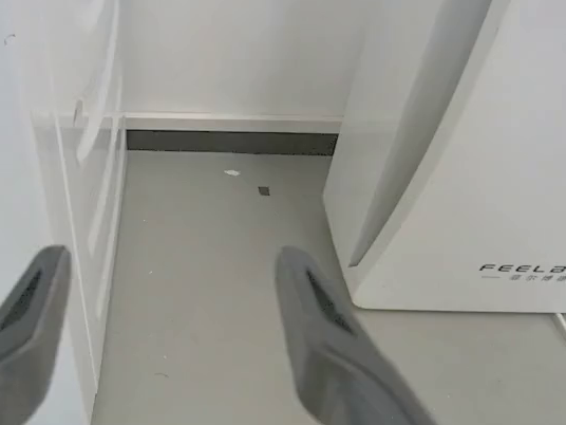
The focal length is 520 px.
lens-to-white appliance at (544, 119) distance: 48.4 cm
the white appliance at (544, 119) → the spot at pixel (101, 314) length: 45.4 cm
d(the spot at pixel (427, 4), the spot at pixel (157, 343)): 43.5 cm
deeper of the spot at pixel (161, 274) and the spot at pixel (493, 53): The spot at pixel (161, 274)
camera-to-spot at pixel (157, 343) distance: 59.2 cm
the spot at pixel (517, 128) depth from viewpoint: 48.7 cm
